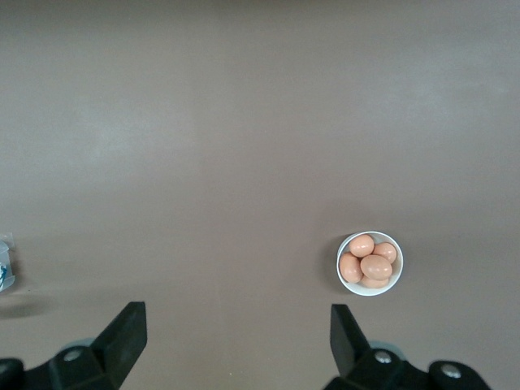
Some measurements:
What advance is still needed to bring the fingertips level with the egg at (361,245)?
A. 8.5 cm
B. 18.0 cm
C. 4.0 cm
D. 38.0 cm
D. 38.0 cm
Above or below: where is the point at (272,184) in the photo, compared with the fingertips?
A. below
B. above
B. above
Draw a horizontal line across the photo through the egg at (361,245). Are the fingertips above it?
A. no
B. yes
A. no
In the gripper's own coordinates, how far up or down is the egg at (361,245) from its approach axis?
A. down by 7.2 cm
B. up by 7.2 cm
A. down by 7.2 cm
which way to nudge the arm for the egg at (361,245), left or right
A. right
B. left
A. right
